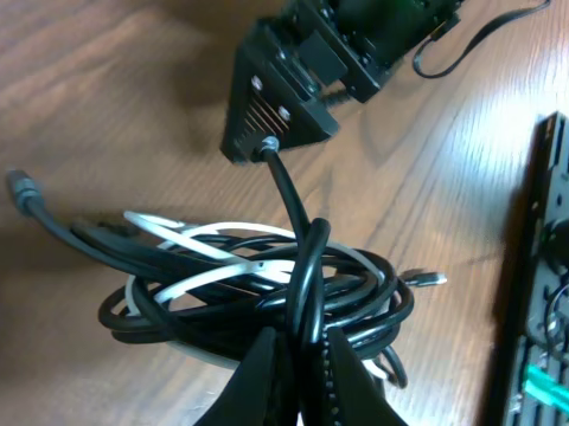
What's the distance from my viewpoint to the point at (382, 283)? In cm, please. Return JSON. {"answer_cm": 14.2}
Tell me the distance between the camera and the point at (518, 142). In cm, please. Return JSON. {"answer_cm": 44.4}
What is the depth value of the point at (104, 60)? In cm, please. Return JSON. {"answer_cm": 29.4}
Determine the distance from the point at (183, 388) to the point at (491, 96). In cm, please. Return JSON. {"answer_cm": 45.9}
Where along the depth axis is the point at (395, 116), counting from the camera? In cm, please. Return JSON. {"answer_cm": 38.3}
